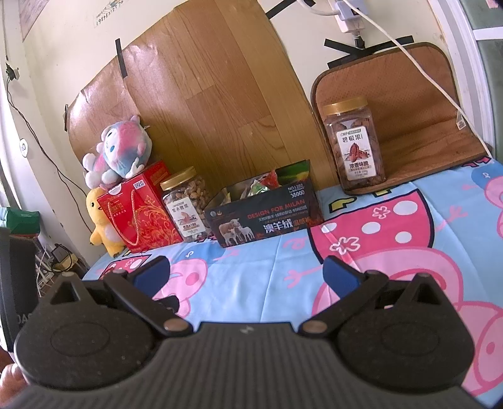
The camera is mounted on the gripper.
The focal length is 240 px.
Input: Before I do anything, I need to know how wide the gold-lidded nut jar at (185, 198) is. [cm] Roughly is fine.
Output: 10 cm
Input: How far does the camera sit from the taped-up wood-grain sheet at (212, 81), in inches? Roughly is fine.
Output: 19 in
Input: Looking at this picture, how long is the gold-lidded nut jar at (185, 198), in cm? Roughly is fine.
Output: 16 cm
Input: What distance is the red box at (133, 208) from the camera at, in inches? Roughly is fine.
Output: 20 in
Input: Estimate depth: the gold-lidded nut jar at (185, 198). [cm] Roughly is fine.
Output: 48 cm
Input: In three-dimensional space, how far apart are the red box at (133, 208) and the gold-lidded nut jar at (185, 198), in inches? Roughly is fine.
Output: 6 in
